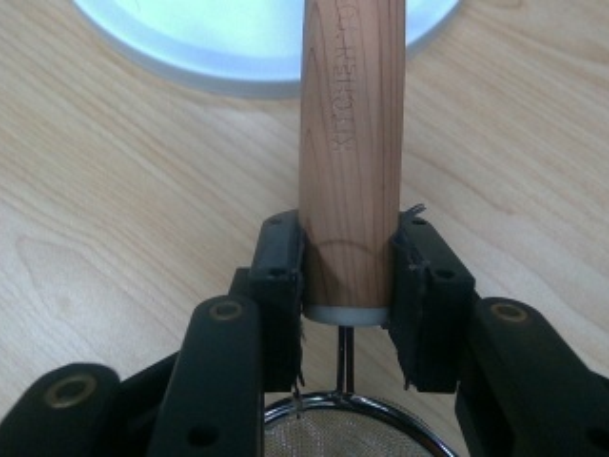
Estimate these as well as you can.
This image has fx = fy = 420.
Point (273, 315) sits 3.0 inches from the camera.
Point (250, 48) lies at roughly 6.6 inches from the camera.
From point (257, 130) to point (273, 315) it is 4.3 inches.
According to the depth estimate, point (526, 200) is 6.7 inches from the camera.
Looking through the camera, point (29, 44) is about 6.9 inches away.
